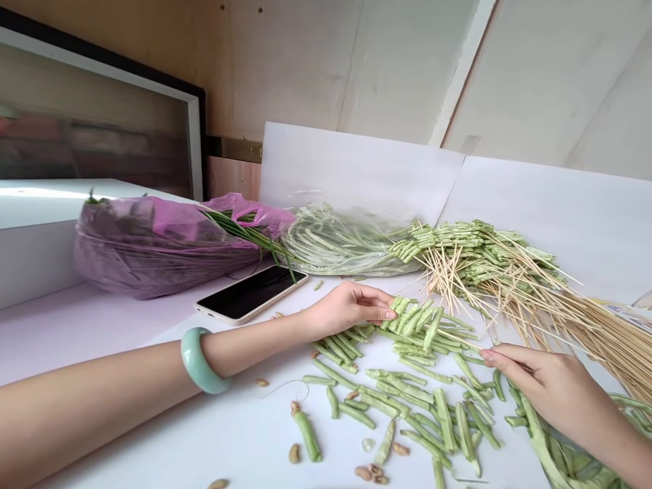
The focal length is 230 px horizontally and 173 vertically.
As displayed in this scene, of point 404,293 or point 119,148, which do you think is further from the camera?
point 119,148

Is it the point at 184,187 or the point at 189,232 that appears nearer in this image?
the point at 189,232

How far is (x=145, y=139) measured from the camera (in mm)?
615

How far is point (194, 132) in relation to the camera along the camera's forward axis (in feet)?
2.095

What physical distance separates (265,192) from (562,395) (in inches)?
28.82

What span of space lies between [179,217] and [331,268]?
0.256m

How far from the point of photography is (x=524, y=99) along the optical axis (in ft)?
1.269

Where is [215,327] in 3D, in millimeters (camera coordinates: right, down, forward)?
(-129, 132, 315)

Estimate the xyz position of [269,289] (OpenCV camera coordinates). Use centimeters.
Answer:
(-11.9, 13.2, 55.1)

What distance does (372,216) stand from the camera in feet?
1.704

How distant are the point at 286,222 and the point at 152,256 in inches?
9.20

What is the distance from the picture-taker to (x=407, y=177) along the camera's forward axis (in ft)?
1.772

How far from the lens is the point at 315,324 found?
0.256m

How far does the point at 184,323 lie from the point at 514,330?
18.95 inches

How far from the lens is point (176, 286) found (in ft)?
1.224

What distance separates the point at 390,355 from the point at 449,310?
0.152 m

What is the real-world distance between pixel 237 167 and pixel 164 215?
1.650 ft

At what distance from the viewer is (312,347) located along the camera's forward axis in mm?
293

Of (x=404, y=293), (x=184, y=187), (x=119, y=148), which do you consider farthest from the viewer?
(x=184, y=187)

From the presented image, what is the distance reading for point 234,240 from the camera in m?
0.380

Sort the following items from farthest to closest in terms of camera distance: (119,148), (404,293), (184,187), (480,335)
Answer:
1. (184,187)
2. (119,148)
3. (404,293)
4. (480,335)

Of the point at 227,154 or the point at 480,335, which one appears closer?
the point at 480,335

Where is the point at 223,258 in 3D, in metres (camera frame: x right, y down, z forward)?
(-0.153, 0.028, 0.391)
